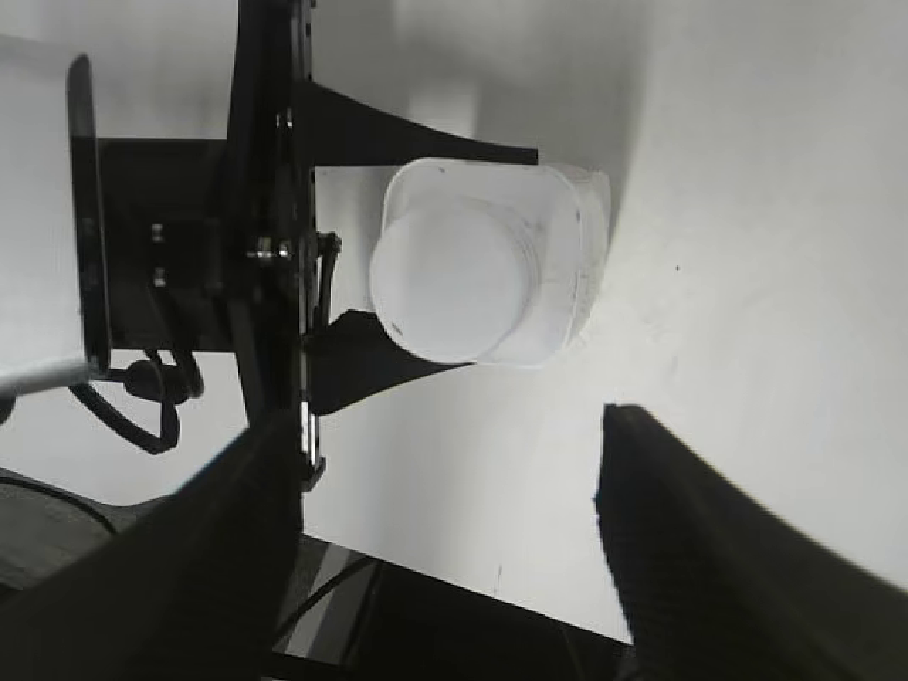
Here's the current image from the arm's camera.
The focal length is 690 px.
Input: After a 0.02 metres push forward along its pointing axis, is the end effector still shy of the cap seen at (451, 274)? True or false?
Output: true
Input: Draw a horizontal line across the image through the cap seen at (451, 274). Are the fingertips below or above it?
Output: below
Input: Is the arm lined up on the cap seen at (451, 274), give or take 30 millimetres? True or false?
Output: true
